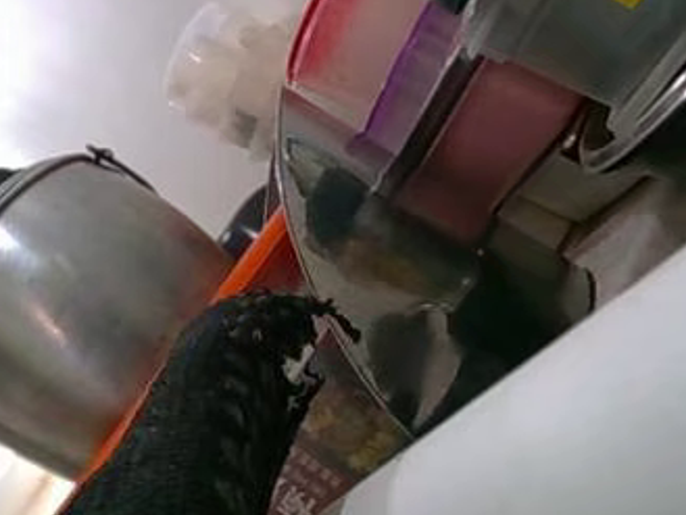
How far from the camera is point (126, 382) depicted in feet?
2.373

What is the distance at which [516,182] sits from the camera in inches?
32.66

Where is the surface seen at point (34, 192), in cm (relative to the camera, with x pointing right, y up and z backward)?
(-28.6, 6.0, -76.2)

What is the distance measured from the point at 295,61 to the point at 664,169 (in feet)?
1.510

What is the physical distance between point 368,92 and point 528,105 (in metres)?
0.238

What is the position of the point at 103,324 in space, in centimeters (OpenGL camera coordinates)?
(-21.1, -5.8, -73.2)

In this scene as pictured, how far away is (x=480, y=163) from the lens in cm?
82.4

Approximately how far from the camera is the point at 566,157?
2.462 ft

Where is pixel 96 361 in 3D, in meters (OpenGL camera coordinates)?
(-0.215, -0.090, -0.724)

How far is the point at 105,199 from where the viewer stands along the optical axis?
0.783 m

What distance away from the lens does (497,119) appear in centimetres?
76.5

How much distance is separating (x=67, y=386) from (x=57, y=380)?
0.035 ft

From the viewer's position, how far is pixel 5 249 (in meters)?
0.733

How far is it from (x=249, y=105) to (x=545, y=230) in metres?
0.361

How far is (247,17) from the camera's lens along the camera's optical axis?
105.9cm

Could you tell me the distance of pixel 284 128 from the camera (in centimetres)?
77.5
